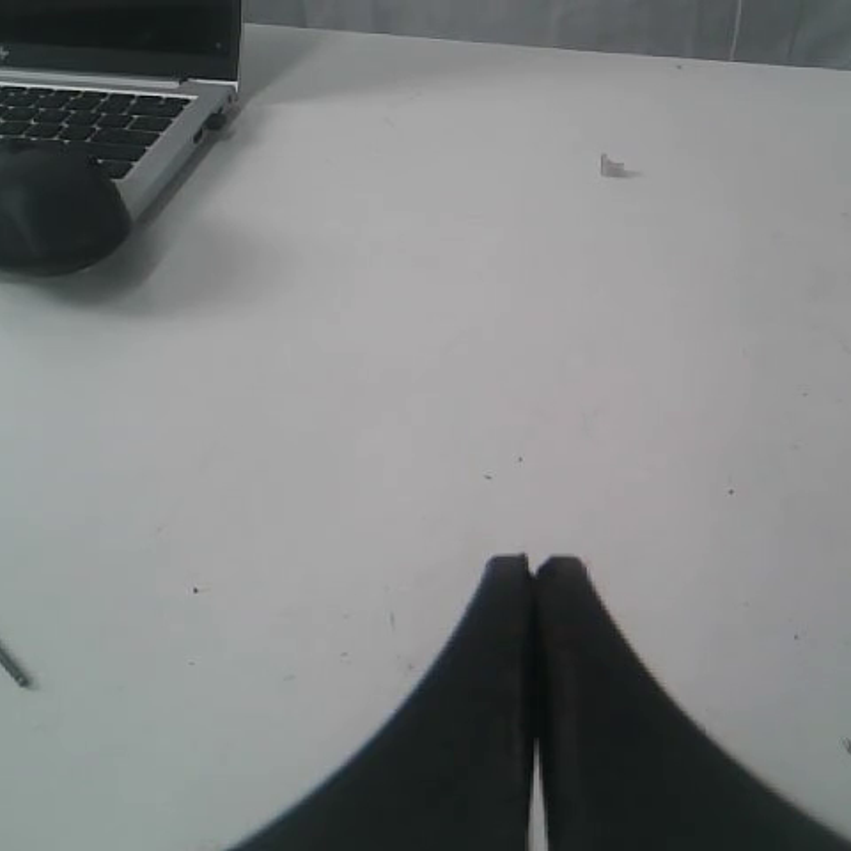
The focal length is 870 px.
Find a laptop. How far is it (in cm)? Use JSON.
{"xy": [121, 80], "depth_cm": 52.2}
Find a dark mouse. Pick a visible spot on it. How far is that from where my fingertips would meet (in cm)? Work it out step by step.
Where the fingertips would meet: at (533, 618), depth ≈ 12.0 cm
Dark mouse: at (46, 213), depth ≈ 36.7 cm
Ahead = object depth − fingertip depth = 36.7 − 12.0 = 24.7 cm
Right of the fingertips ≈ -19.9 cm
Down from the fingertips ≈ -10.4 cm
Straight-line distance = √(ahead² + right² + down²) = √(24.7² + (-19.9)² + (-10.4)²) = 33.4 cm
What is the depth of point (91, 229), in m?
0.38
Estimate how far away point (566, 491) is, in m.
0.31
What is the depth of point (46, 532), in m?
0.29
